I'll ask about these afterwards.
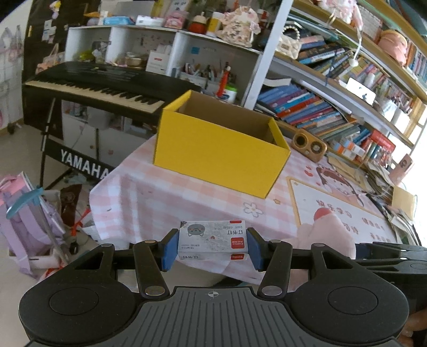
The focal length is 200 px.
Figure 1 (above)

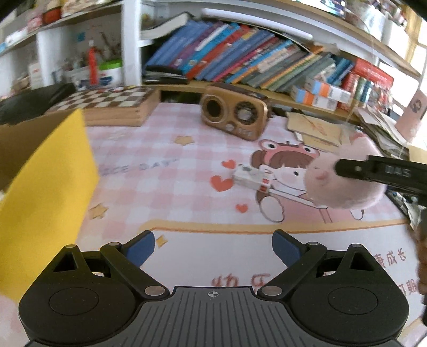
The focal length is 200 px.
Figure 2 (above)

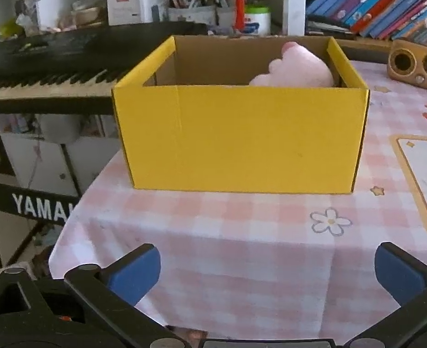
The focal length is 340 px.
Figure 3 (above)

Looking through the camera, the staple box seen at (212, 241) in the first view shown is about 136 millimeters away.
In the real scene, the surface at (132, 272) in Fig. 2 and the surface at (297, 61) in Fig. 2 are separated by 612 millimeters, point to point.
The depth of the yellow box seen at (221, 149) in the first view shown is 342 millimeters.
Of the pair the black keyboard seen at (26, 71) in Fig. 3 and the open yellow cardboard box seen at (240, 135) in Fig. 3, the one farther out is the black keyboard.
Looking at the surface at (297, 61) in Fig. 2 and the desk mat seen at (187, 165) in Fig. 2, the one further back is the surface at (297, 61) in Fig. 2.
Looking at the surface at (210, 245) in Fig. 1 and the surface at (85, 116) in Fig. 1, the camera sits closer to the surface at (210, 245) in Fig. 1.
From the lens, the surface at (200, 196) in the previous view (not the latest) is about 264 millimeters away.
